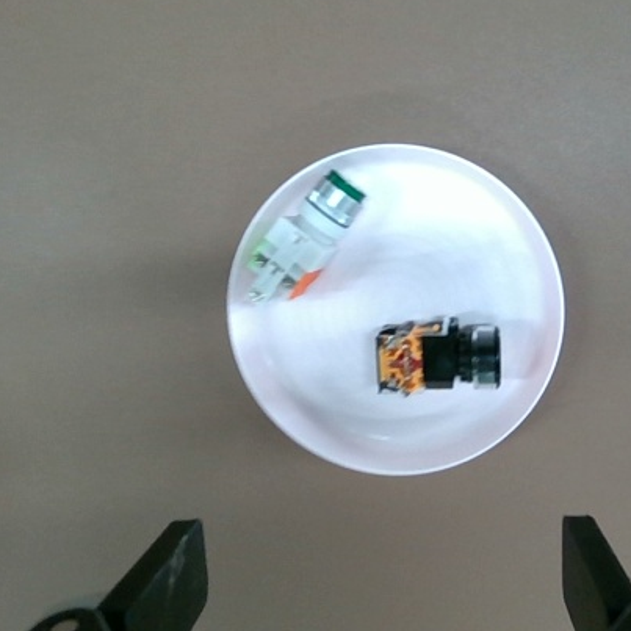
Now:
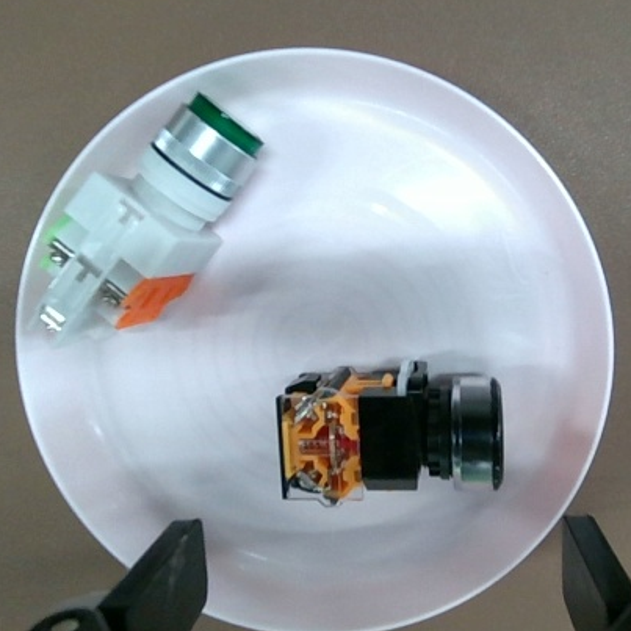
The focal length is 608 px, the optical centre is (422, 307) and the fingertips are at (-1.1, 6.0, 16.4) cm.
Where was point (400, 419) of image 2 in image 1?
[444, 349]
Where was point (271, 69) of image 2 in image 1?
[371, 154]
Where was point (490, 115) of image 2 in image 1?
[493, 180]
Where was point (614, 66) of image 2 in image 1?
[568, 143]
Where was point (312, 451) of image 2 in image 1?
[395, 366]
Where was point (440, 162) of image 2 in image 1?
[467, 202]
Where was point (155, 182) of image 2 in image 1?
[310, 220]
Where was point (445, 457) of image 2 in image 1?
[468, 370]
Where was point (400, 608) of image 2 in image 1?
[441, 459]
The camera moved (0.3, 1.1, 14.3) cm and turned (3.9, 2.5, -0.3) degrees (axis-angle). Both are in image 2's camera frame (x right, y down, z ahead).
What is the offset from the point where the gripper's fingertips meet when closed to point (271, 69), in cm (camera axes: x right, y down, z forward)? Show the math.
Same point in image 1: (371, 154)
Lens distortion: small
Without the rotation = (371, 154) rotated by (-3.9, -2.5, 0.3) degrees = (346, 196)
Parallax in y = 196 - 69 = 127 px
Pixels from centre = 196 - 307 = -111 px
Depth = (focal length · move down - pixels from centre · move ahead) / parallax = (608 · 1.1 - (-111) · 14.3) / 127 = (668.8 - (-1587.3)) / 127 = 2256.1 / 127 = 17.8 cm
Right of the camera = (x - centre x) · depth / focal length = (271 - 422) · 17.8 / 608 = -4.4 cm
Down from the camera = (y - centre y) · depth / focal length = (69 - 307) · 17.8 / 608 = -7.0 cm
From the fingertips = (right, down, depth) - fingertips = (-4.4, -7.0, 17.8) - (-1.1, 6.0, 16.4) = (-3.3, -13.0, 1.4) cm
Would closing now pinch that exact spot? no
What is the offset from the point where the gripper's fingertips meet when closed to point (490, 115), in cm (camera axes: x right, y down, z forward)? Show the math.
Same point in image 1: (493, 180)
Lens distortion: small
Without the rotation = (493, 180) rotated by (-3.9, -2.5, 0.3) degrees = (466, 223)
Parallax in y = 223 - 115 = 108 px
Pixels from centre = 223 - 307 = -84 px
Depth = (focal length · move down - pixels from centre · move ahead) / parallax = (608 · 1.1 - (-84) · 14.3) / 108 = (668.8 - (-1201.2)) / 108 = 1870 / 108 = 17.3 cm
Right of the camera = (x - centre x) · depth / focal length = (490 - 422) · 17.3 / 608 = 1.9 cm
Down from the camera = (y - centre y) · depth / focal length = (115 - 307) · 17.3 / 608 = -5.5 cm
From the fingertips = (right, down, depth) - fingertips = (1.9, -5.5, 17.3) - (-1.1, 6.0, 16.4) = (3.0, -11.5, 0.9) cm
Would closing now pinch that exact spot? no
